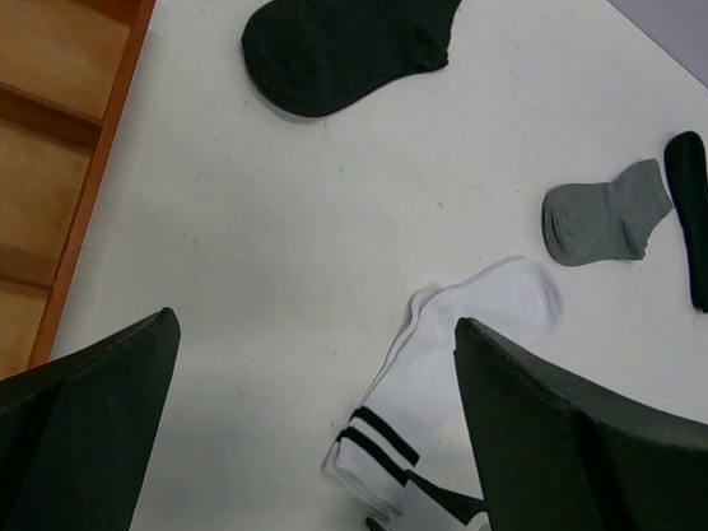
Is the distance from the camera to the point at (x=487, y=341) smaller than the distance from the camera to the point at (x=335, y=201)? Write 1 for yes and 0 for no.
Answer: 1
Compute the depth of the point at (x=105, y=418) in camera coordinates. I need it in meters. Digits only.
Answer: 0.099
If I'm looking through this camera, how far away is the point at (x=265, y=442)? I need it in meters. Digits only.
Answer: 0.333
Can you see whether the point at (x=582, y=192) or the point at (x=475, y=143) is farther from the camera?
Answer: point at (x=582, y=192)
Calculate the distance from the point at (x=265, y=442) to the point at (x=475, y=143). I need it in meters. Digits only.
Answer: 0.322
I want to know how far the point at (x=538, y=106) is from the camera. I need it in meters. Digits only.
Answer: 0.529
